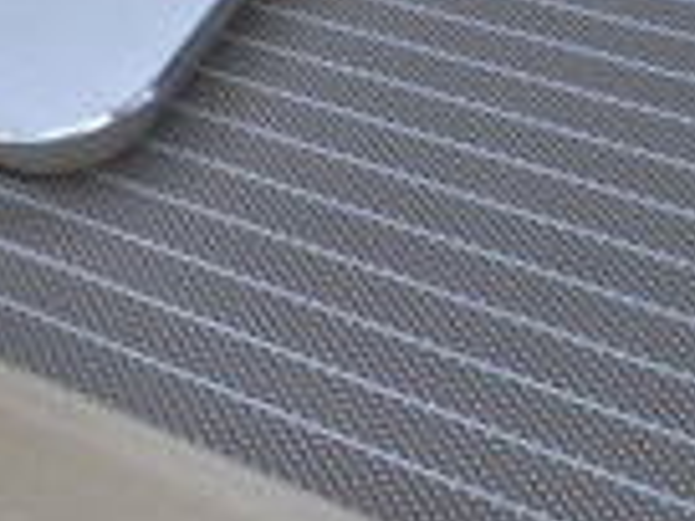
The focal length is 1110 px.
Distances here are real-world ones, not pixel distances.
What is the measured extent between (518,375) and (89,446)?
3.20 inches

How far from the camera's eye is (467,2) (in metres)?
0.279

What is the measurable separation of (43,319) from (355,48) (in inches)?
3.93

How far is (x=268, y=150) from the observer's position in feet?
0.816

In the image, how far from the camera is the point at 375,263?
0.229 m

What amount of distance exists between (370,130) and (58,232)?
0.072 meters

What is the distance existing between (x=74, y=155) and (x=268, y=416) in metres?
0.073

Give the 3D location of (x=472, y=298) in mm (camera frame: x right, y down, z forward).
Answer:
(24, 8, 224)

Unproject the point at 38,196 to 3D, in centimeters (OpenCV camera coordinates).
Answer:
(-6.8, -1.4, 24.1)

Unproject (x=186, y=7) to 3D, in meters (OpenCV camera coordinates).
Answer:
(-0.040, -0.061, 0.276)

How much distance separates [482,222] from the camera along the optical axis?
0.776 ft

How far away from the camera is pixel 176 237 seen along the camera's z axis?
23.4 centimetres

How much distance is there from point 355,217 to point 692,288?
0.067 m

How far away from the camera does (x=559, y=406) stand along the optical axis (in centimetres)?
20.9

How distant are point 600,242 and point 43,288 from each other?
0.371ft

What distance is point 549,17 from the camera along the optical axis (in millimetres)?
275

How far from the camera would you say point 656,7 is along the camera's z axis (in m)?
0.277

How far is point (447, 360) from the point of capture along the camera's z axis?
21.5 centimetres
